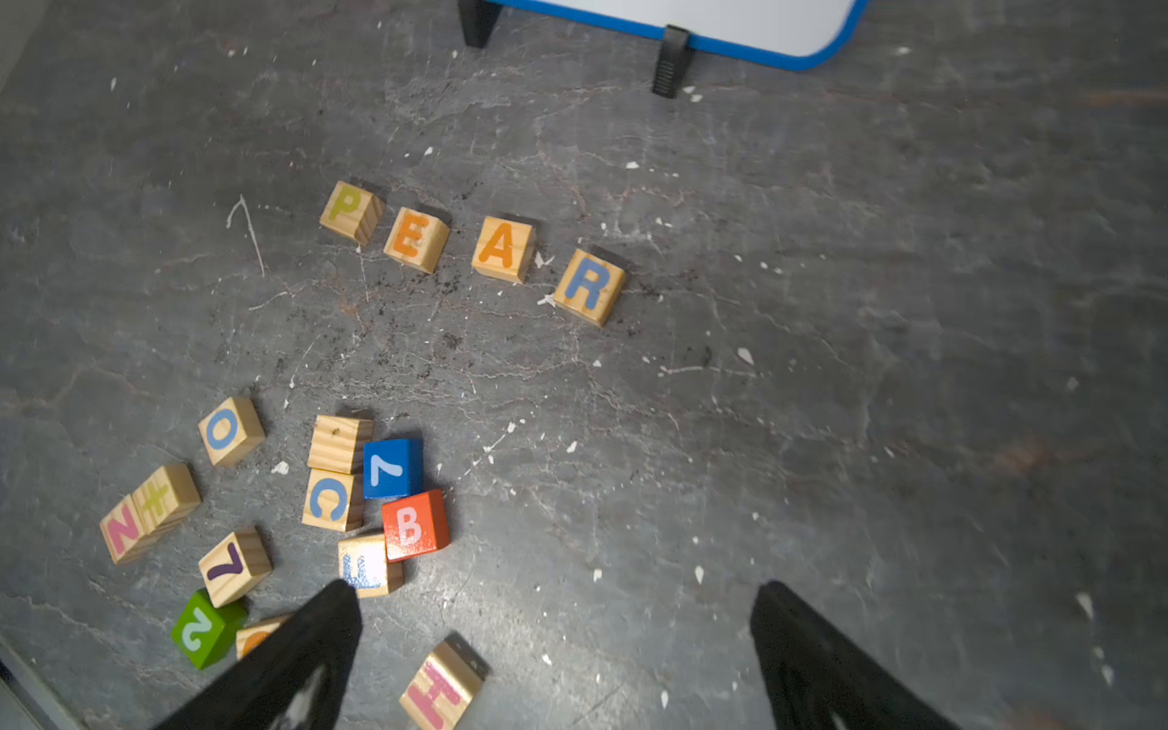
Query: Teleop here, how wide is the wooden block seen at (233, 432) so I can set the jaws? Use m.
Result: The wooden block seen at (233, 432) measures 0.035 m across.
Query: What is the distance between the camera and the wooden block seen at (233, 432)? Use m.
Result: In camera coordinates, the wooden block seen at (233, 432) has a depth of 0.256 m.
